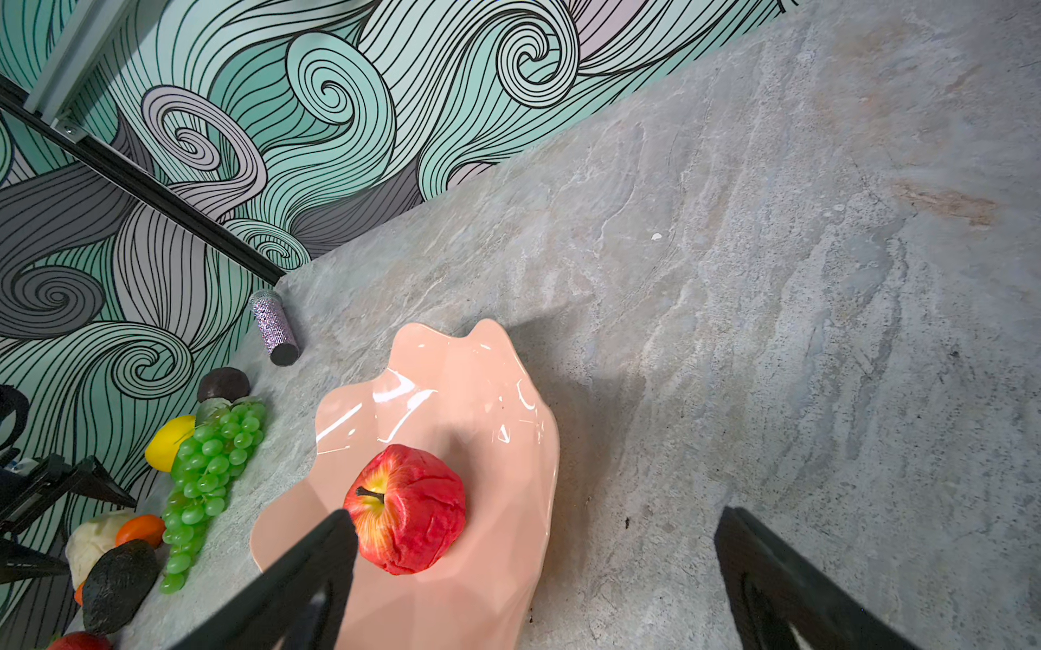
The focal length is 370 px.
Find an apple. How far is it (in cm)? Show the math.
Position in the image: (406, 495)
Edge pixels: (360, 474), (448, 547)
Size in pixels = sqrt((448 - 360)**2 + (547 - 474)**2) = 114 px
Physical size ~ 7.2 cm
Depth = focal length * physical size / size in pixels = 370 * 7.2 / 114 = 23.4 cm
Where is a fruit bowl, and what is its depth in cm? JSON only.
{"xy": [453, 400], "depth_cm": 30.4}
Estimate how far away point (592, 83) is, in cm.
48.9
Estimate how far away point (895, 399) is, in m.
0.181
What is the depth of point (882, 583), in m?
0.153
